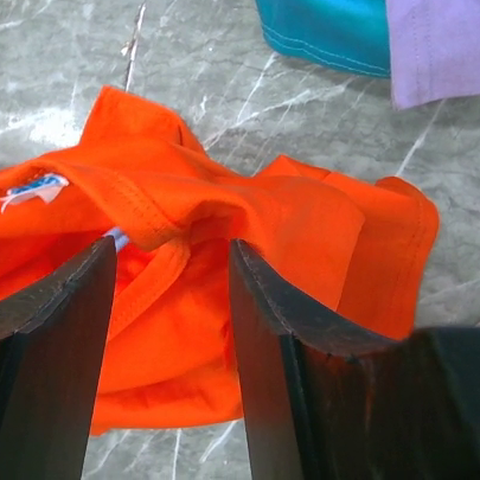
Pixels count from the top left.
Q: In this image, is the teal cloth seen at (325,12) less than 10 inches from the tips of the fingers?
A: Yes.
